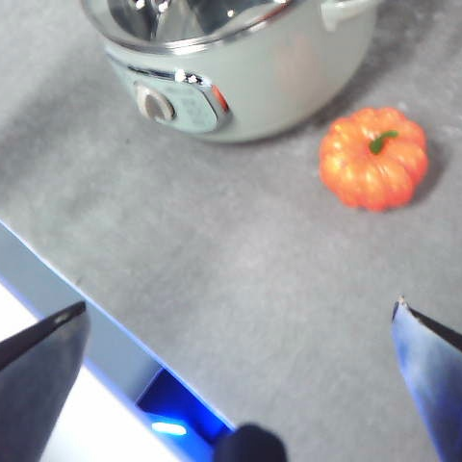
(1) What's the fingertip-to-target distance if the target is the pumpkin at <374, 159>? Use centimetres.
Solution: Approximately 23.2 cm
